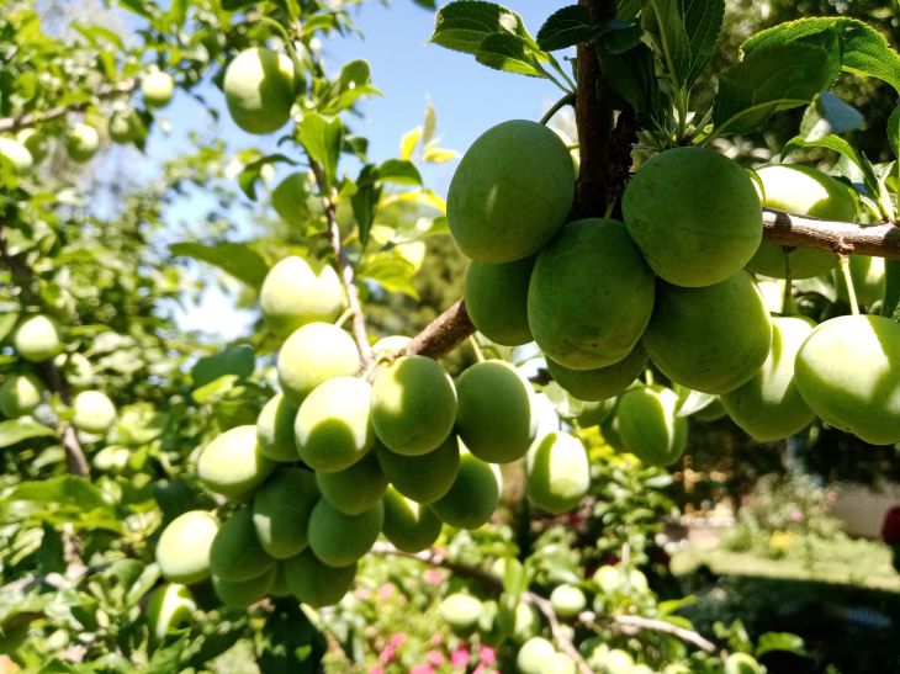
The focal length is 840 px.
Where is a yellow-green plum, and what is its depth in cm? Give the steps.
Pixel: (589, 295)
Edges: (577, 369), (602, 218)
Span in pixels = sqrt((602 - 577)^2 + (369 - 218)^2) = 153 px
Physical span: about 4.1 cm
Distance from the camera = focal length * physical span / span in pixels = 840 * 4.1 / 153 = 22.5 cm
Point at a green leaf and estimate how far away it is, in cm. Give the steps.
Pixel: (771, 85)
Edges: (713, 115), (829, 54)
Span in pixels = sqrt((829 - 713)^2 + (115 - 54)^2) = 131 px
Physical span: about 3.4 cm
Distance from the camera = focal length * physical span / span in pixels = 840 * 3.4 / 131 = 21.8 cm
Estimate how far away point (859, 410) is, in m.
0.238
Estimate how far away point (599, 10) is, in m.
0.229
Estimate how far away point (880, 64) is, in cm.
24.4
